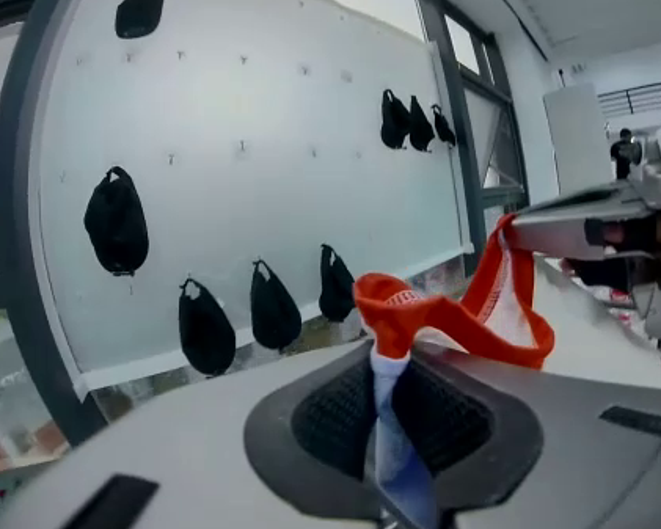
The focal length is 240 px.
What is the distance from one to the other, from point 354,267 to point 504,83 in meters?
1.897

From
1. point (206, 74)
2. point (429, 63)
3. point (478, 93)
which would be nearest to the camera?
point (206, 74)

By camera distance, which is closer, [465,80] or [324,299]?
[324,299]

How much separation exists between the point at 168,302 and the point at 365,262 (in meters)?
0.607

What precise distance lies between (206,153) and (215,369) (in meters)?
0.571

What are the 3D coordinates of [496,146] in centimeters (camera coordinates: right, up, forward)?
(113.3, 79.8, 124.4)

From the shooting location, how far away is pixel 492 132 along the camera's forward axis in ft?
3.970

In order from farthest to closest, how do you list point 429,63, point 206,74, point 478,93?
1. point 478,93
2. point 429,63
3. point 206,74

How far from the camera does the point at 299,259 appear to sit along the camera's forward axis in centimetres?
73.8

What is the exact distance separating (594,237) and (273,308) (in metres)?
0.673

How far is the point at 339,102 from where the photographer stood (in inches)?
28.41

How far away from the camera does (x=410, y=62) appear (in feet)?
2.734

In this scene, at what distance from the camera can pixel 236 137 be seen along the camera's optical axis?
60.7 centimetres

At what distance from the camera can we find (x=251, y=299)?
2.176 feet

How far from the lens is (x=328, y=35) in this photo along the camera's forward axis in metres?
0.657

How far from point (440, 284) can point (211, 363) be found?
1013 mm

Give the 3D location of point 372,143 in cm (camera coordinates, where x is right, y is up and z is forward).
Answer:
(14.6, 45.1, 80.3)

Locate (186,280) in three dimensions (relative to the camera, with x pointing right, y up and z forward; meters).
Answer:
(-0.376, -0.049, 0.607)

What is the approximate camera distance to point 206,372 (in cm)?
62.3

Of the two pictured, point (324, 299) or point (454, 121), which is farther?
point (454, 121)

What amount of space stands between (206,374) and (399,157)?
982 millimetres

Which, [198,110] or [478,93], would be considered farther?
[478,93]

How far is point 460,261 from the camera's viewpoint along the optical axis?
117.7cm
